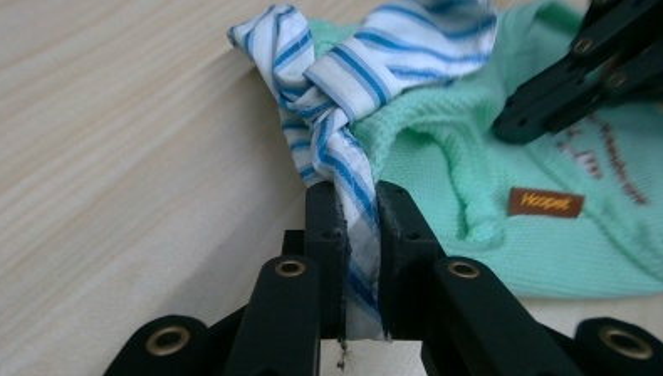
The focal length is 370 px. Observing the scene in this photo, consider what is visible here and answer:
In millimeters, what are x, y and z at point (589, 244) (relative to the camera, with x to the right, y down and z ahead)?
(109, 24, 156)

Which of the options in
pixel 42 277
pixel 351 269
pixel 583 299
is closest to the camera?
pixel 351 269

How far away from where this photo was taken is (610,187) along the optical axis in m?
0.17

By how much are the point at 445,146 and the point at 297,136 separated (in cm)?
6.6

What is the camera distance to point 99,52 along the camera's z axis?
17.0 cm

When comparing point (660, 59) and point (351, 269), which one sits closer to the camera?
point (351, 269)

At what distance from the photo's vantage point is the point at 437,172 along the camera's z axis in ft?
0.52

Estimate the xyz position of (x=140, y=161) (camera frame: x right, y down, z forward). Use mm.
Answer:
(-79, -11, 149)

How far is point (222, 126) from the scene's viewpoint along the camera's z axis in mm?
163

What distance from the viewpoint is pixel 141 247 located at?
134 mm

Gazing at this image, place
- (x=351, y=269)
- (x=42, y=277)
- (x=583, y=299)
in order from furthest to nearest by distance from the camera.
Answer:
(x=583, y=299)
(x=42, y=277)
(x=351, y=269)

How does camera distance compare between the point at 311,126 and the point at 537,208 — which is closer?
the point at 311,126

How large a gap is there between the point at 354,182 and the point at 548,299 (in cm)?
10.9

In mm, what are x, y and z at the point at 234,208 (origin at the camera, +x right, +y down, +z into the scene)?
(-40, 9, 147)

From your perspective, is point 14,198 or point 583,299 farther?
point 583,299

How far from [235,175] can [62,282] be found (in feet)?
0.24

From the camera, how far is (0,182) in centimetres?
13.5

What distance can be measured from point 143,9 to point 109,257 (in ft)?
0.44

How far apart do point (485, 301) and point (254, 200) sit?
0.348ft

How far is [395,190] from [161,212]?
0.09 m

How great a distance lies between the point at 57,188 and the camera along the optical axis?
0.452ft

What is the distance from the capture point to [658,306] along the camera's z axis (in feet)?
0.53

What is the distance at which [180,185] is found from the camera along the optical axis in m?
0.15
